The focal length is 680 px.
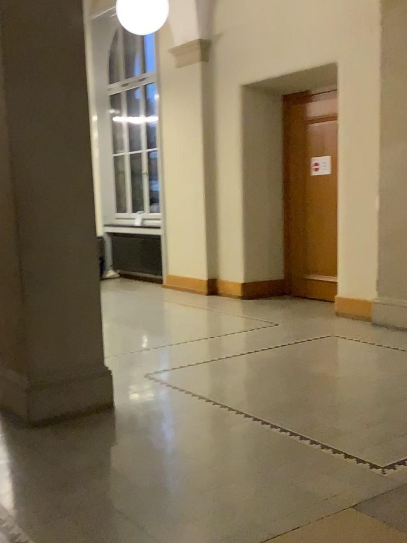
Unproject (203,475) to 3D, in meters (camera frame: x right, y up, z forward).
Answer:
(0.00, -1.01, 3.34)

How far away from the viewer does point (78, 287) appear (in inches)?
170

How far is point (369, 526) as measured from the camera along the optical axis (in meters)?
2.82

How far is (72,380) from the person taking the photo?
4281mm

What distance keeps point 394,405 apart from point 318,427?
597 millimetres

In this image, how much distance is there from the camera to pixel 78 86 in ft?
13.6

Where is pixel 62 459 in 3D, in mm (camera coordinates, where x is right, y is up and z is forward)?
(-755, -1011, 3580)

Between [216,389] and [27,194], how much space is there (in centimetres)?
188

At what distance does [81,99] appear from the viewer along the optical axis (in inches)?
165

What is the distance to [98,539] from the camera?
274 cm

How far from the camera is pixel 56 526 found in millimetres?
2854

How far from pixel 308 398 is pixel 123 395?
4.19 feet

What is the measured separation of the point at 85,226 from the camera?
4298 millimetres

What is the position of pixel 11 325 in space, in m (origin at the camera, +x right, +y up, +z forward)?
(-1.17, -0.33, 4.07)

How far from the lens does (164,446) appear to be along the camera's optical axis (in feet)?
12.3
